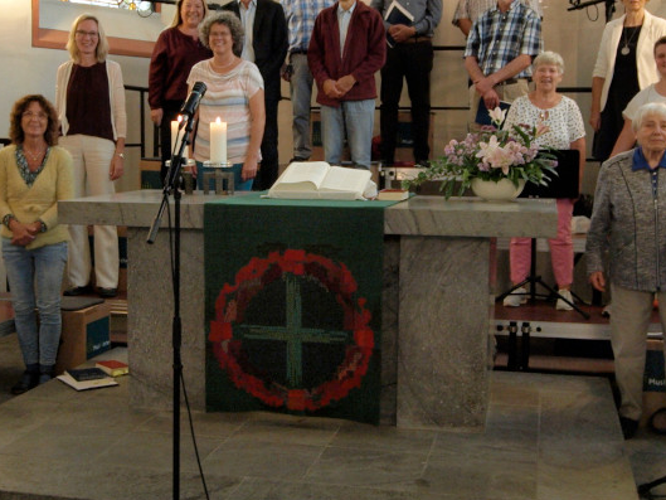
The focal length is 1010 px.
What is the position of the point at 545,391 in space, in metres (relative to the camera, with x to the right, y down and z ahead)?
(1.07, 0.71, 5.07)

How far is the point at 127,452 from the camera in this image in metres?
4.06

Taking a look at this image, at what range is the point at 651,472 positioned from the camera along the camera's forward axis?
449cm

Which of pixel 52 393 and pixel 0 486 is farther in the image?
pixel 52 393

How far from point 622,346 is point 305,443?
1818mm

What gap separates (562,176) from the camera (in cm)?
576

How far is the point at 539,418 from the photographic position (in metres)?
4.55

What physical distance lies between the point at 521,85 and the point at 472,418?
170 inches

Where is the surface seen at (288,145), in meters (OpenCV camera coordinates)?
(-0.42, -1.00, 9.74)

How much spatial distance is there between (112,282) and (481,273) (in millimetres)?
3888

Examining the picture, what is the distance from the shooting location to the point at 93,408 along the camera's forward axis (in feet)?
15.4

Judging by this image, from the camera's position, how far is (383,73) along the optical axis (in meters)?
8.20

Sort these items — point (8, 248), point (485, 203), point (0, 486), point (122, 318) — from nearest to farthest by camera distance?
point (0, 486)
point (485, 203)
point (8, 248)
point (122, 318)

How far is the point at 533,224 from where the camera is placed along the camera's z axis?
4.02 metres

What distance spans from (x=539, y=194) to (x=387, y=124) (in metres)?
2.36

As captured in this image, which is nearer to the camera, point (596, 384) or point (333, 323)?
point (333, 323)

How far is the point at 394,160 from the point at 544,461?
4.64 meters

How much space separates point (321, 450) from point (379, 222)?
958 mm

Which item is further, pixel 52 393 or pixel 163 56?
pixel 163 56

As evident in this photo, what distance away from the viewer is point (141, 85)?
31.4ft

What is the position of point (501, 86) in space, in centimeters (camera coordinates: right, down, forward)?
(123, -119, 746)

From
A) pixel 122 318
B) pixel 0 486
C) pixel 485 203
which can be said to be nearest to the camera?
pixel 0 486

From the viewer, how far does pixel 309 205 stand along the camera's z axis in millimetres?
4253
